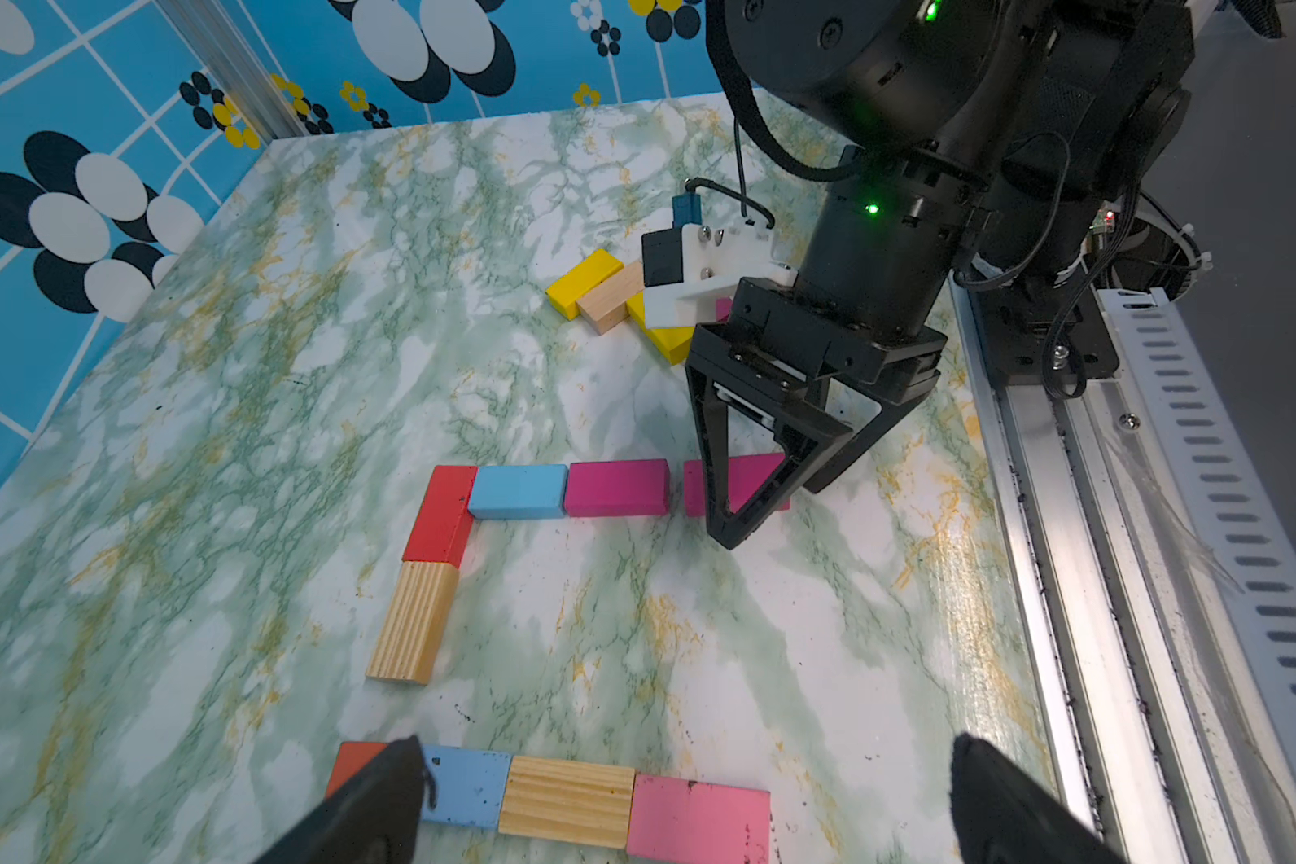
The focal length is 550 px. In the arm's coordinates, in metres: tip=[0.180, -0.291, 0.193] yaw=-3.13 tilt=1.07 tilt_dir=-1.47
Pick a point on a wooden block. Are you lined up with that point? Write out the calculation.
Wooden block: at (565, 799)
Where the gripper would land if lowered straight down: (736, 817)
Gap right in the picture ≈ -0.076 m
Gap up in the picture ≈ 0.008 m
Picture right, in the arm's axes = (cos(yaw), sin(yaw)) = (cos(-3.13), sin(-3.13)) = (-1.000, -0.012)
Picture up, in the arm's axes = (-sin(yaw), cos(yaw)) = (0.012, -1.000)
Move = gap right * picture right + gap up * picture up = -0.076 * (-1.000, -0.012) + 0.008 * (0.012, -1.000) = (0.076, -0.007) m
Target = tip + move = (0.180, -0.291) + (0.076, -0.007) = (0.256, -0.298) m
Distance to move = sqrt(0.076^2 + (-0.007)^2) = 0.076 m
Lined up (within 0.02 m)? 0.076 >= 0.02, so no
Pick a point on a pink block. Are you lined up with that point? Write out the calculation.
Pink block: at (695, 822)
Where the gripper would land if lowered straight down: (736, 817)
Gap right in the picture ≈ -0.018 m
Gap up in the picture ≈ -0.002 m
Picture right, in the arm's axes = (cos(yaw), sin(yaw)) = (cos(-3.13), sin(-3.13)) = (-1.000, -0.012)
Picture up, in the arm's axes = (-sin(yaw), cos(yaw)) = (0.012, -1.000)
Move = gap right * picture right + gap up * picture up = -0.018 * (-1.000, -0.012) + (-0.002) * (0.012, -1.000) = (0.018, 0.002) m
Target = tip + move = (0.180, -0.291) + (0.018, 0.002) = (0.198, -0.289) m
Distance to move = sqrt(0.018^2 + 0.002^2) = 0.018 m
Lined up (within 0.02 m)? 0.018 < 0.02, so yes
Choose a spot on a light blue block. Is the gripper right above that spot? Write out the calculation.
Light blue block: at (516, 490)
Where the gripper would land if lowered straight down: (736, 817)
Gap right in the picture ≈ -0.122 m
Gap up in the picture ≈ 0.159 m
Picture right, in the arm's axes = (cos(yaw), sin(yaw)) = (cos(-3.13), sin(-3.13)) = (-1.000, -0.012)
Picture up, in the arm's axes = (-sin(yaw), cos(yaw)) = (0.012, -1.000)
Move = gap right * picture right + gap up * picture up = -0.122 * (-1.000, -0.012) + 0.159 * (0.012, -1.000) = (0.124, -0.158) m
Target = tip + move = (0.180, -0.291) + (0.124, -0.158) = (0.304, -0.449) m
Distance to move = sqrt(0.124^2 + (-0.158)^2) = 0.201 m
Lined up (within 0.02 m)? 0.201 >= 0.02, so no
